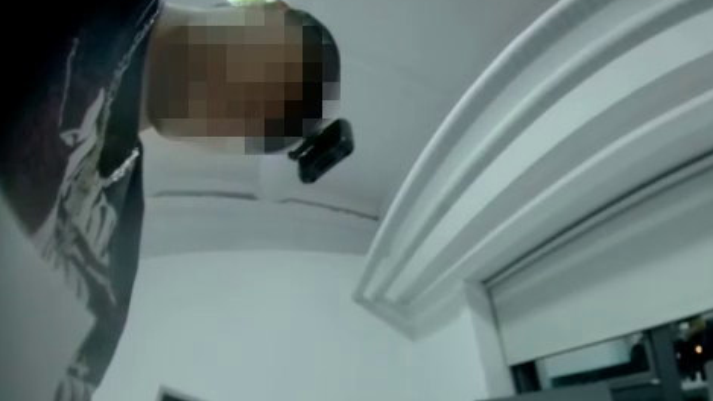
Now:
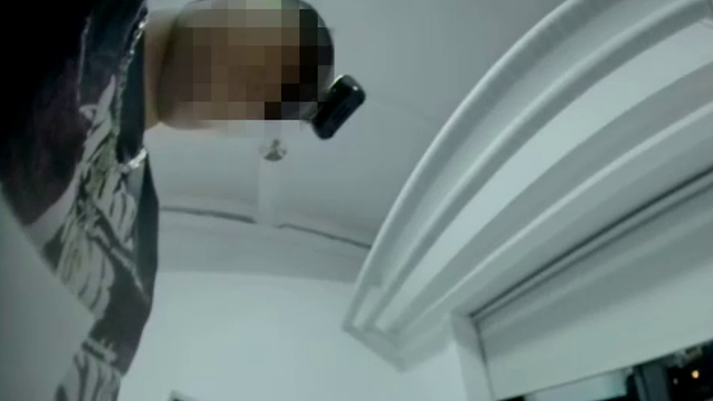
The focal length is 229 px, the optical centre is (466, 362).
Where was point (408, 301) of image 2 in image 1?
[418, 271]
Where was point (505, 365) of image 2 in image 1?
[517, 330]
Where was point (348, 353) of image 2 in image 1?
[360, 324]
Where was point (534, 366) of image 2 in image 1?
[546, 332]
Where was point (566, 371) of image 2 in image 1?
[577, 336]
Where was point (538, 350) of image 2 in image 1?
[550, 316]
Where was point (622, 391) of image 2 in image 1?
[627, 359]
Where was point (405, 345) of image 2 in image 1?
[415, 315]
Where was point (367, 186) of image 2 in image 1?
[370, 156]
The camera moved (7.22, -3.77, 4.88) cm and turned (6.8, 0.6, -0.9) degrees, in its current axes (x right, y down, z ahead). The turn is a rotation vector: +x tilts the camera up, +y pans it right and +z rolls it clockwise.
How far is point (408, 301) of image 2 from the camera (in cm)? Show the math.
In image 1: (418, 271)
Lens distortion: small
Without the rotation = (418, 271) rotated by (-6.8, -0.6, 0.9) degrees = (419, 300)
Parallax in x = 419 - 408 = 11 px
Pixels from centre = 419 - 466 = -47 px
Depth = (focal length * move right - pixels from centre * move ahead) / parallax = (229 * 7.22 - (-47) * 4.88) / 11 = (1653.38 - (-229.36)) / 11 = 1882.74 / 11 = 171.2 cm
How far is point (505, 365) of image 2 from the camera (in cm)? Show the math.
In image 1: (517, 330)
Lens distortion: small
Without the rotation = (517, 330) rotated by (-6.8, -0.6, 0.9) degrees = (514, 358)
Parallax in x = 514 - 505 = 9 px, too small to triangulate
Depth ~ 140.5 cm
